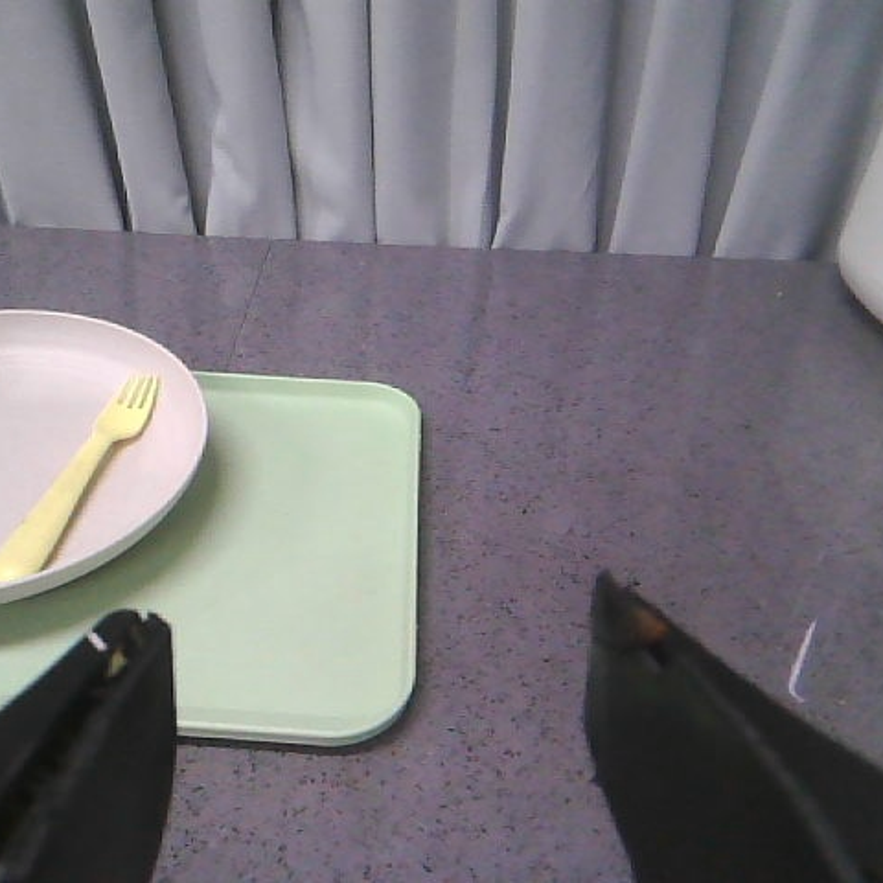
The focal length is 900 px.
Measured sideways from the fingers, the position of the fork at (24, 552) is 17 cm to the left.
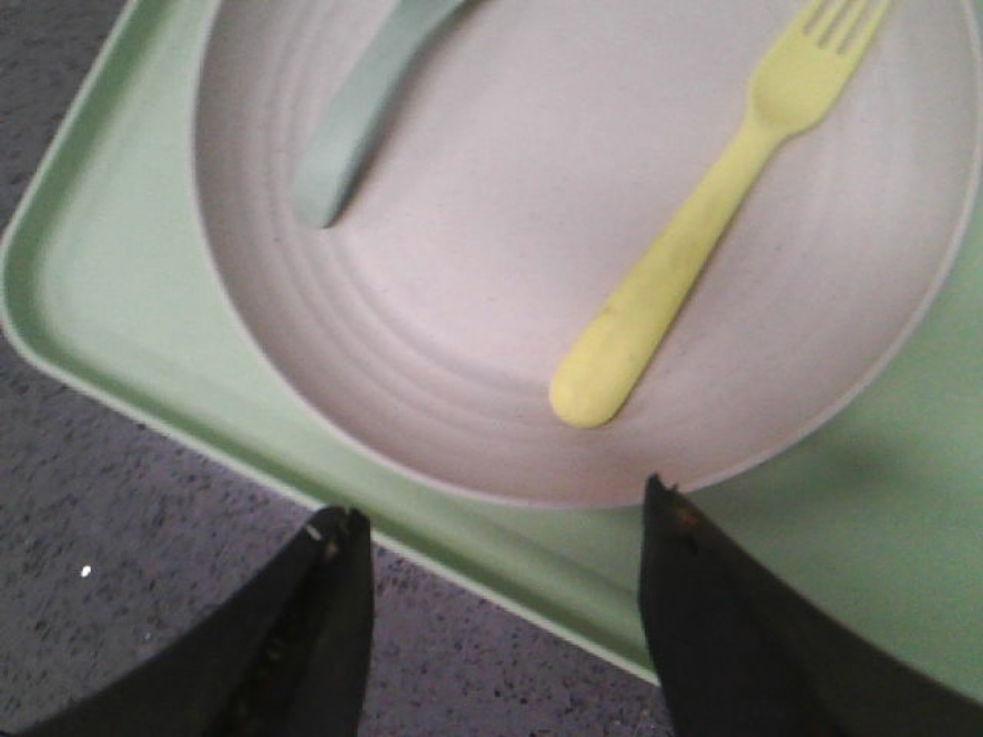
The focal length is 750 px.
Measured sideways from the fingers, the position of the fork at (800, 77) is 9 cm to the right.
